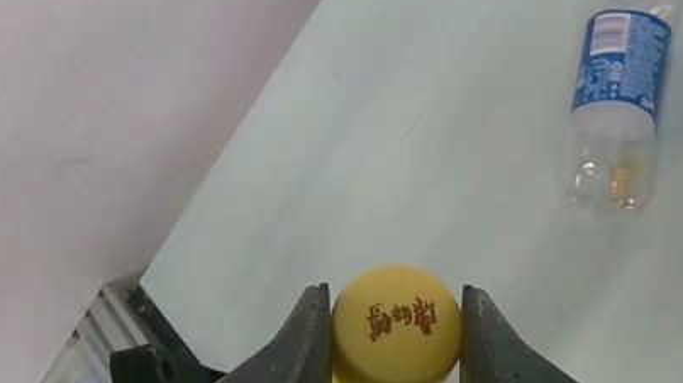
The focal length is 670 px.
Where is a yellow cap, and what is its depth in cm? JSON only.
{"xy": [394, 316], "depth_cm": 12.6}
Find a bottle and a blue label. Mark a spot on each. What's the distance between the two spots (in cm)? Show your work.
Bottle: pixel (609, 158), depth ≈ 48.6 cm
Blue label: pixel (624, 53), depth ≈ 45.8 cm
Gap in the image plane ≈ 7.0 cm
Depth gap = 48.6 - 45.8 = 2.8 cm
Straight-line distance = √(gap in the image plane² + depth gap²) = √(7.0² + 2.8²) = 7.5 cm
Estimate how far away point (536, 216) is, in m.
0.514
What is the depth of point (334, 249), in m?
0.624
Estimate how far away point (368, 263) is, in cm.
59.4
